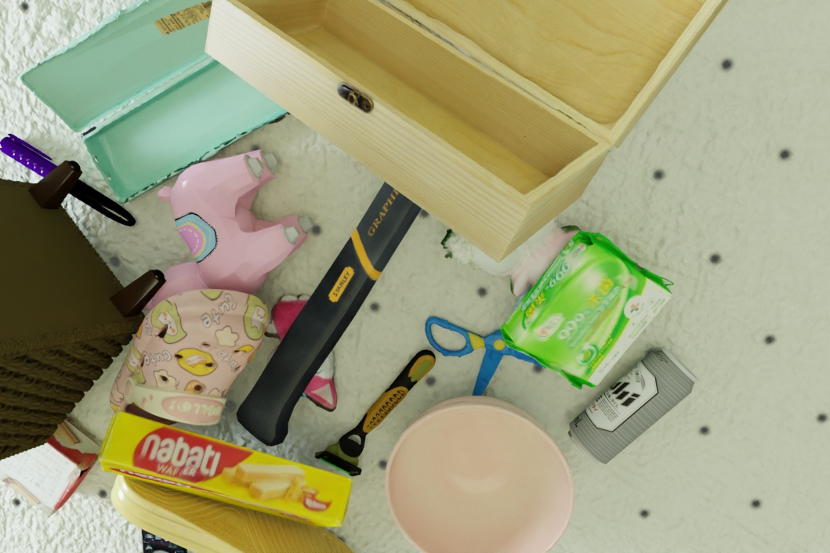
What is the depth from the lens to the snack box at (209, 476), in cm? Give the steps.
Opposite edges: (104, 438), (347, 504)
Actual span across the line of sight ≈ 21.2 cm
Apparent span = √((347 - 104)² + (504 - 438)²) = 252 px
Focal length ≈ 720 px
Depth = focal length × actual span / apparent span = 720 × 21.2 / 252 = 60.6 cm
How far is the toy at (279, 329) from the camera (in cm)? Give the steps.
Opposite edges: (280, 298), (331, 411)
Actual span across the line of sight ≈ 10.8 cm
Apparent span = √((331 - 280)² + (411 - 298)²) = 124 px
Depth = focal length × actual span / apparent span = 720 × 10.8 / 124 = 62.7 cm
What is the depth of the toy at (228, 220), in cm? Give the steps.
Opposite edges: (271, 153), (145, 309)
Actual span across the line of sight ≈ 16.5 cm
Apparent span = √((271 - 145)² + (309 - 153)²) = 201 px
Depth = focal length × actual span / apparent span = 720 × 16.5 / 201 = 59.1 cm
